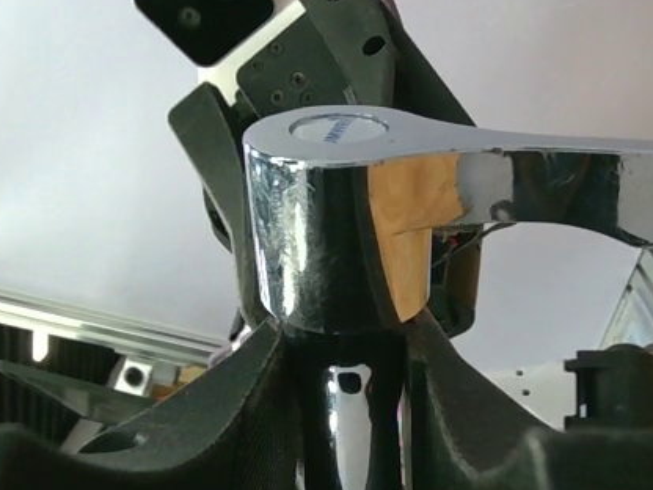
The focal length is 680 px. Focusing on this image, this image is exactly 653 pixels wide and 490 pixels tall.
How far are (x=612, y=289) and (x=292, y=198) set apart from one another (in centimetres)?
79.1

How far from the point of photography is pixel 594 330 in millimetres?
826

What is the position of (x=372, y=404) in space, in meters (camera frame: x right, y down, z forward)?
(0.008, 0.025, 0.108)

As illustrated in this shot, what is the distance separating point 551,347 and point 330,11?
71.3 centimetres

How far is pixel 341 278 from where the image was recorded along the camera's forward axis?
0.325 ft

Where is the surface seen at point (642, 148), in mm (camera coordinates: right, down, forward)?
(45, -14, 92)

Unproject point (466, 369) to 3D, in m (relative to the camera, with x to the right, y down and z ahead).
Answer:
(0.022, 0.019, 0.102)

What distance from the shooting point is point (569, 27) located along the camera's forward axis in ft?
2.168

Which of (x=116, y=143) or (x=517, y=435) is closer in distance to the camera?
(x=517, y=435)

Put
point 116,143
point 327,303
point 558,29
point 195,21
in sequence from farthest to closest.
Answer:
point 116,143 → point 558,29 → point 195,21 → point 327,303

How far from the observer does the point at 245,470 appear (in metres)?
0.080

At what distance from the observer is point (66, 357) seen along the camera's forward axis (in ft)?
2.968

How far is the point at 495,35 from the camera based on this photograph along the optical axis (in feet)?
2.215

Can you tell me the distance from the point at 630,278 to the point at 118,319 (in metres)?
0.647

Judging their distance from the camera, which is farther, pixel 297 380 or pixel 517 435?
pixel 297 380

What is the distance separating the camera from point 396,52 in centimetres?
21.0

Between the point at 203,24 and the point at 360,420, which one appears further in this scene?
the point at 203,24

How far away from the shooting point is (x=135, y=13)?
71.9cm

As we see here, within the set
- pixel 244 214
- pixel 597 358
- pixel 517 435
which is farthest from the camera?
pixel 597 358

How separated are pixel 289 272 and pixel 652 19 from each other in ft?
2.222

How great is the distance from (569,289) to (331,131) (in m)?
0.764

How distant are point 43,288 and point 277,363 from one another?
2.826 ft

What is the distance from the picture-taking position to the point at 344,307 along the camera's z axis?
3.97 inches
